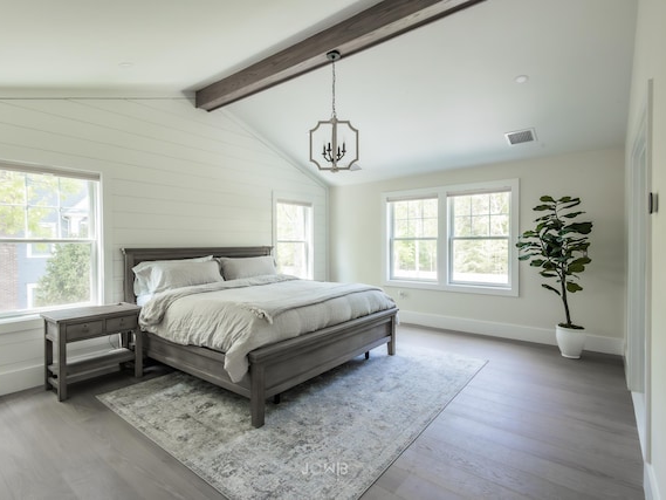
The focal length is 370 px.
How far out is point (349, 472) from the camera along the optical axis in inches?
82.8

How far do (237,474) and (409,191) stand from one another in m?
4.60

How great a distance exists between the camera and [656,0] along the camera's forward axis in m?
1.86

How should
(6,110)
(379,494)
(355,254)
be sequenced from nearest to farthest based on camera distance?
1. (379,494)
2. (6,110)
3. (355,254)

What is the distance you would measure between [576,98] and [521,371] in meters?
2.70

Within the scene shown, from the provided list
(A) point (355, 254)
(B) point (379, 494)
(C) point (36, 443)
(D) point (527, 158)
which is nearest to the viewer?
(B) point (379, 494)

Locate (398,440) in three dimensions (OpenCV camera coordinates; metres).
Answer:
(0.43, 1.25, 2.43)

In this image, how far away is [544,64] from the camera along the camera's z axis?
325cm

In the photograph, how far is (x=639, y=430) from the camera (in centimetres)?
256

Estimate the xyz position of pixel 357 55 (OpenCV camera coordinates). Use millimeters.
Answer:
(233, -1861, 3544)

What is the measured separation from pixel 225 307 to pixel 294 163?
143 inches

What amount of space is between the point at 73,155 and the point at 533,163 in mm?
5171

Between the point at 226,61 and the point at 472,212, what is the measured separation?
366 centimetres

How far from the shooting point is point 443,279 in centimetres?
543

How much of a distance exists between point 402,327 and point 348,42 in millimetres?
3818

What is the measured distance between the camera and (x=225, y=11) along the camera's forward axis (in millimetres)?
2606

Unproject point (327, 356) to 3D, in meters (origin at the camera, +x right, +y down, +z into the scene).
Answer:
(-0.05, 0.93, 3.21)

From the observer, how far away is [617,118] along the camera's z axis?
3.78m

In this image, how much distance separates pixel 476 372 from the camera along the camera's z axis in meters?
3.65

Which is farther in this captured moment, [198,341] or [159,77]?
[159,77]

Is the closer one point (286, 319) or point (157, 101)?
point (286, 319)

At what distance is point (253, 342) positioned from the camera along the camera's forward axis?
2.61 meters

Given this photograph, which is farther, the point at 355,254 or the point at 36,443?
the point at 355,254
